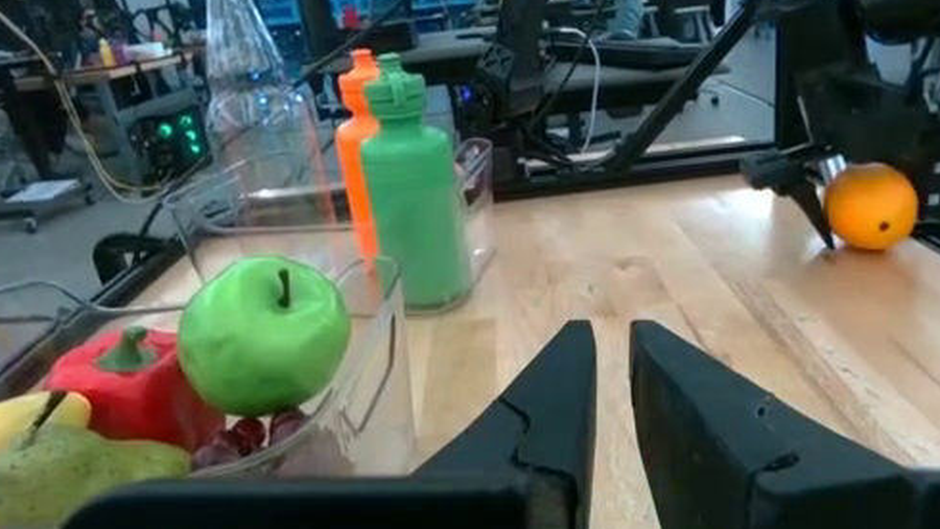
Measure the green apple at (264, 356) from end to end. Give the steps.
True size ≈ 7.9 cm
Endpoints: (264, 255), (264, 414)
Size in pixels = 414 − 255 = 159 px
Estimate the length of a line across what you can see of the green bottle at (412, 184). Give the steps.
True size ≈ 20.8 cm
Endpoints: (387, 54), (436, 308)
Size in pixels = √((436 − 387)² + (308 − 54)²) = 259 px
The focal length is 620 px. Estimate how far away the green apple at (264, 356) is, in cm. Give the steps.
Distance from the camera = focal length × true size ÷ size in pixels = 620 × 7.9 ÷ 159 = 30.8 cm
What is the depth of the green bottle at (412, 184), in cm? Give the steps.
Distance from the camera = focal length × true size ÷ size in pixels = 620 × 20.8 ÷ 259 = 49.8 cm
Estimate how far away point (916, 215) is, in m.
0.568
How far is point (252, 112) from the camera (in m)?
0.501
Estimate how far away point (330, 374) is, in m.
0.313
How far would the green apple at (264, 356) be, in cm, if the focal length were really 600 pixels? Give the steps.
Distance from the camera = focal length × true size ÷ size in pixels = 600 × 7.9 ÷ 159 = 29.8 cm
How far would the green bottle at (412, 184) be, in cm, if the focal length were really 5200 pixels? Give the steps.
Distance from the camera = focal length × true size ÷ size in pixels = 5200 × 20.8 ÷ 259 = 417.6 cm
